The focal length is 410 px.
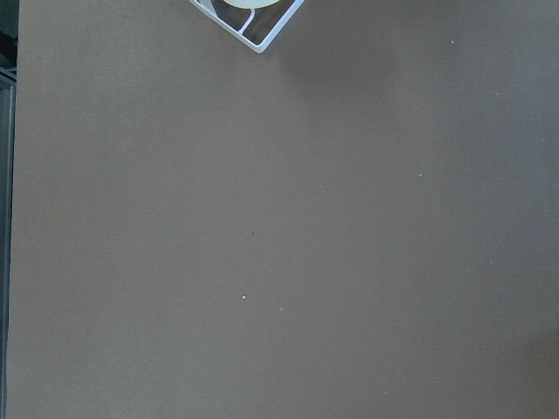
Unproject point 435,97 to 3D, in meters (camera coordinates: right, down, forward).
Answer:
(0.148, -0.109, 0.387)

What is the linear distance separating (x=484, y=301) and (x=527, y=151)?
0.474 feet

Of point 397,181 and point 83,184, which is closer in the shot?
point 397,181

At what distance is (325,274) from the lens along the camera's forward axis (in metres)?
0.384

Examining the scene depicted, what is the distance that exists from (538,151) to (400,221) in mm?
142

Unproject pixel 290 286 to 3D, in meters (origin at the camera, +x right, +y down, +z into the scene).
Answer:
(0.010, 0.071, 0.387)

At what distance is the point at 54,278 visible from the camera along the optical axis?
1.342ft

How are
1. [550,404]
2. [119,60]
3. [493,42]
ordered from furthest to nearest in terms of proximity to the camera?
[119,60] → [493,42] → [550,404]

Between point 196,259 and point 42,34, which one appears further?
point 42,34

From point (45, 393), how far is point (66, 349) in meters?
0.048

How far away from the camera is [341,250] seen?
384 millimetres

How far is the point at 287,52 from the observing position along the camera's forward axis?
0.403m

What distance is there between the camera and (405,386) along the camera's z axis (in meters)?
0.370

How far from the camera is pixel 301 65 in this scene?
40.1 cm

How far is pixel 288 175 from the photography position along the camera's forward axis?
0.394 metres

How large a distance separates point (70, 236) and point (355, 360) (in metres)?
0.306

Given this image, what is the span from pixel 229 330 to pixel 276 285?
0.062 m

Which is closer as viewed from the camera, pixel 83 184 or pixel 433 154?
pixel 433 154

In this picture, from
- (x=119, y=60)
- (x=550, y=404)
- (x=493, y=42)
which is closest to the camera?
(x=550, y=404)

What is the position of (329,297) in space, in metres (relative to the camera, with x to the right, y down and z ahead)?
(0.047, 0.080, 0.382)

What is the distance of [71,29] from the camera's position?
42.7 centimetres

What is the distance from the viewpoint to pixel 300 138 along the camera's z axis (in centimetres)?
39.6

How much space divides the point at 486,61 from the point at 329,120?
0.157 metres
